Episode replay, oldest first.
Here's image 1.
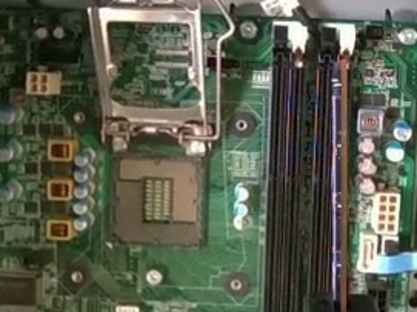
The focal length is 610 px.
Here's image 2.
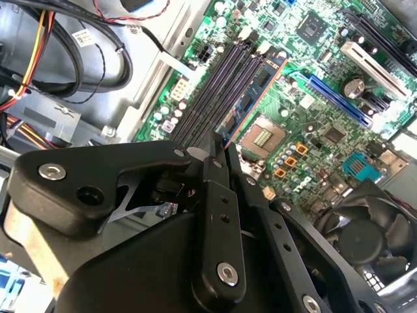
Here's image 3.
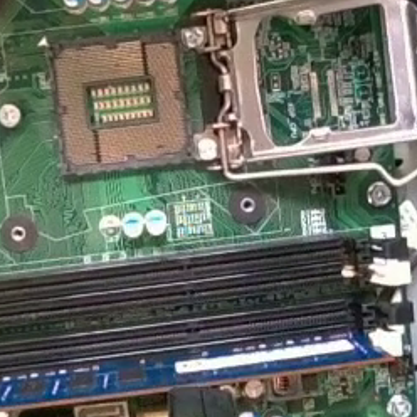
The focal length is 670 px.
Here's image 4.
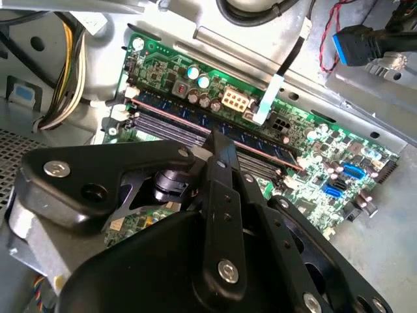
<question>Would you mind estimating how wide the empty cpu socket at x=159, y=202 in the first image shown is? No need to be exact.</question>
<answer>40mm</answer>
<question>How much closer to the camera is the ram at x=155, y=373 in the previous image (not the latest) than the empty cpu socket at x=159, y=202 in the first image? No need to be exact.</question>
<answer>79mm</answer>
